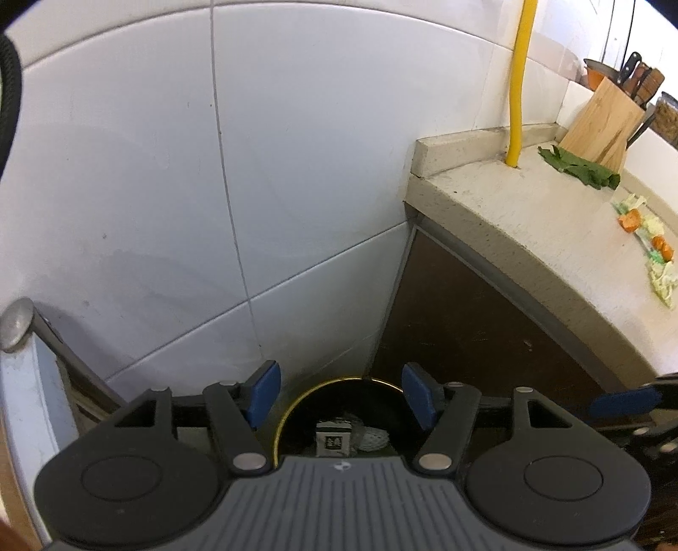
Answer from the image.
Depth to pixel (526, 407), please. About 3.0 in.
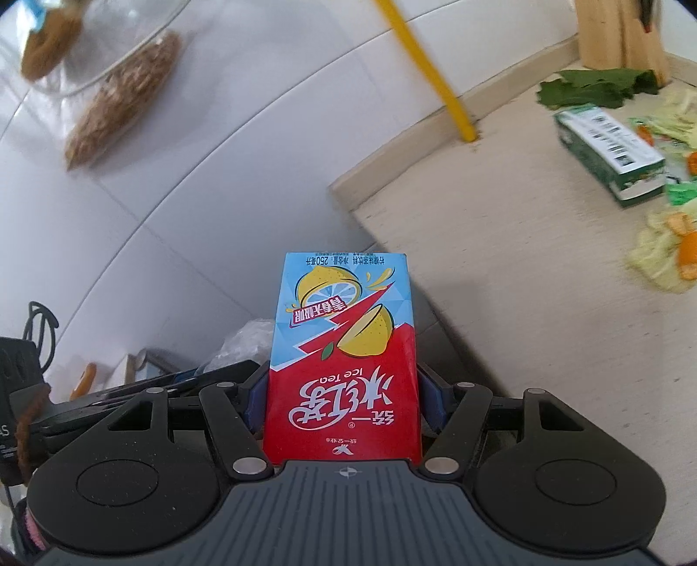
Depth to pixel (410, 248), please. About 12.2 in.
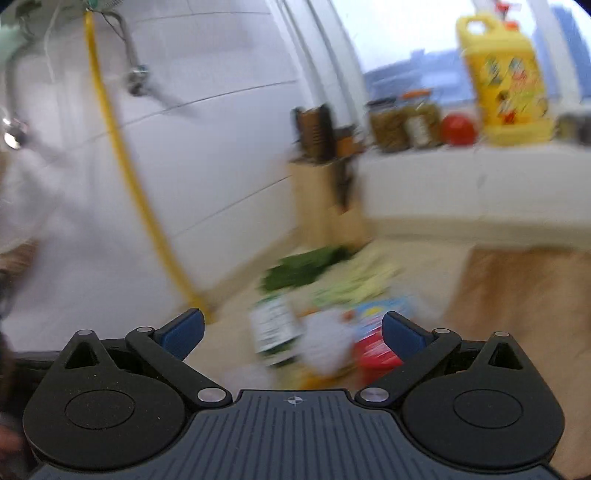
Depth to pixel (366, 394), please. About 2.2 in.
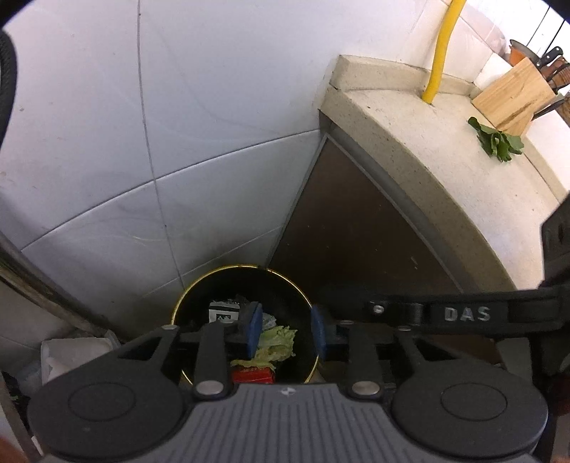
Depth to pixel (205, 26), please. About 5.4 in.
